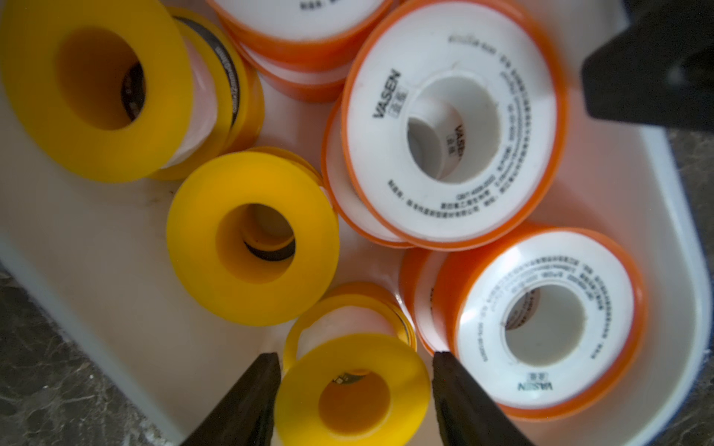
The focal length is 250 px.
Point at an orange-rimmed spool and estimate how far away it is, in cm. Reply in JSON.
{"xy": [549, 386], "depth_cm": 9.5}
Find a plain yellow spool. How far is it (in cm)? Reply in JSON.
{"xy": [398, 383], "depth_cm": 8.8}
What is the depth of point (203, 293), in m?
0.09
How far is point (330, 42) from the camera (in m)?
0.07
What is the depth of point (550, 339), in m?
0.10
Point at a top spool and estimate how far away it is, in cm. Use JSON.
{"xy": [462, 110], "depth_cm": 8.7}
